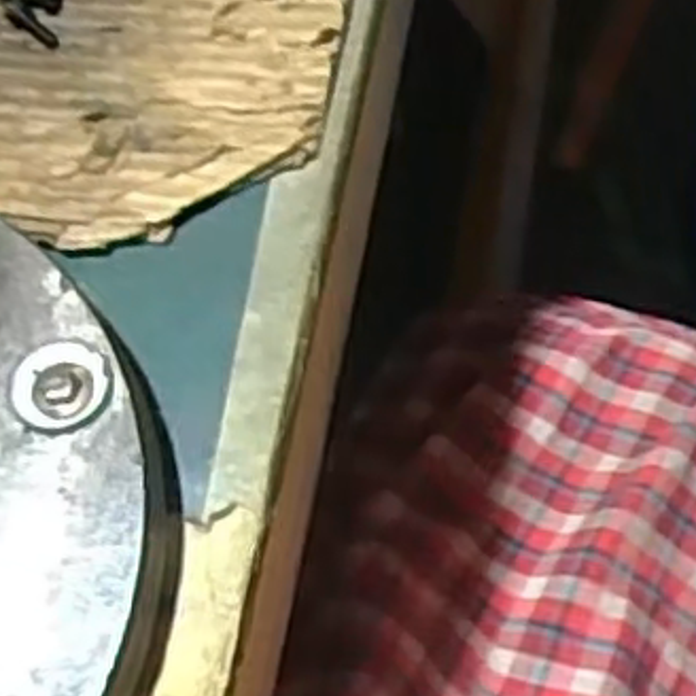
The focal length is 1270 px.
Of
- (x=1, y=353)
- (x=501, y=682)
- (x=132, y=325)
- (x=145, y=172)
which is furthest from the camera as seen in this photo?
(x=132, y=325)

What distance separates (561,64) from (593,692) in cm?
94.1

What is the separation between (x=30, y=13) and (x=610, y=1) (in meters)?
1.020

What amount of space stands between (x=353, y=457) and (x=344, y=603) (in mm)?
99

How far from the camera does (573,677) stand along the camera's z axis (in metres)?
0.400

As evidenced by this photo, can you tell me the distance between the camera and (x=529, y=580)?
0.432 m

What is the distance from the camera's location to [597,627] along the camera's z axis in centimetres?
41.1

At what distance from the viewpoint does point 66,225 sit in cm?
32.4

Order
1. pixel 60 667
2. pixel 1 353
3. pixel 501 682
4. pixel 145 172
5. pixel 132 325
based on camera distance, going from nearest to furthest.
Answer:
pixel 60 667, pixel 1 353, pixel 145 172, pixel 501 682, pixel 132 325

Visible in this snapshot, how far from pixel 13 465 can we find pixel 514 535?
0.711 feet

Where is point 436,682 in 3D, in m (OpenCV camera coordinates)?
(0.027, 0.101, 0.383)

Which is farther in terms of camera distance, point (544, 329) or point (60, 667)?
point (544, 329)

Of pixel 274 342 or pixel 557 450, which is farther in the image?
pixel 557 450

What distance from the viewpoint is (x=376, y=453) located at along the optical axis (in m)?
0.479

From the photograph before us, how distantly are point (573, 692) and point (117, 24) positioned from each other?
24.1cm

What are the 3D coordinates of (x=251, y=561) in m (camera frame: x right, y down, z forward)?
(-0.020, 0.046, 0.277)

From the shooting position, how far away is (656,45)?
1.253m

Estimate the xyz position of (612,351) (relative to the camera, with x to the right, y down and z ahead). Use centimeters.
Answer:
(10.3, 0.1, 48.9)

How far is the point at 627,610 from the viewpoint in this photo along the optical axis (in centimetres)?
41.4

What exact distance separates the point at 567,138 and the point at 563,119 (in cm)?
1.9

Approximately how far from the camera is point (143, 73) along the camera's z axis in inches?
13.65

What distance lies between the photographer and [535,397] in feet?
1.552
